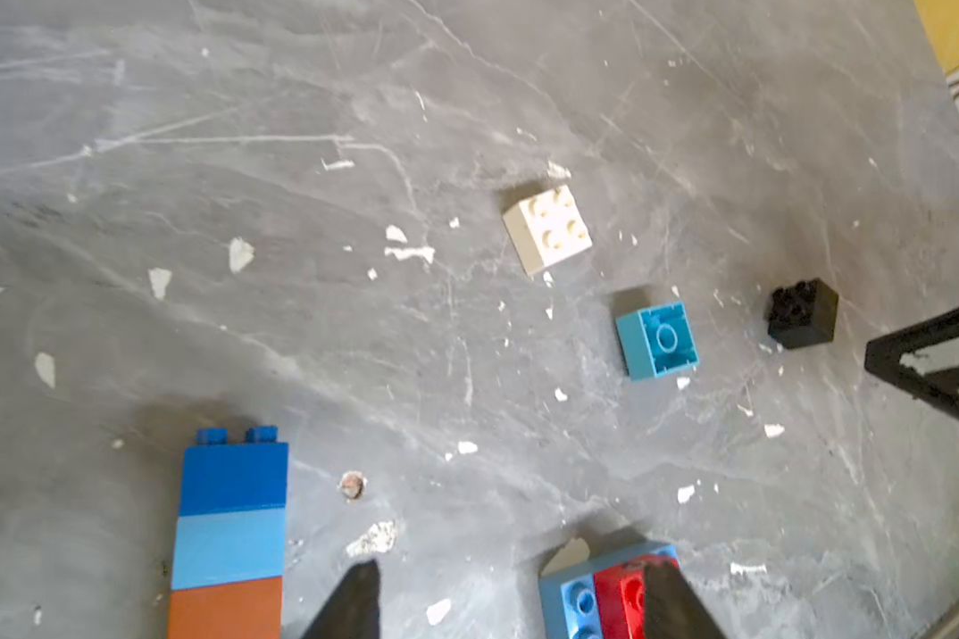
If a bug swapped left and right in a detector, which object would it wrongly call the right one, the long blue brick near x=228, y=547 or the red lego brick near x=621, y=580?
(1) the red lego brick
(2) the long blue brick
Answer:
(2)
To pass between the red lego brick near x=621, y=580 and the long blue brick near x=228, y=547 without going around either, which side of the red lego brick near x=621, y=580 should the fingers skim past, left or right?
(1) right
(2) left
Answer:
(2)
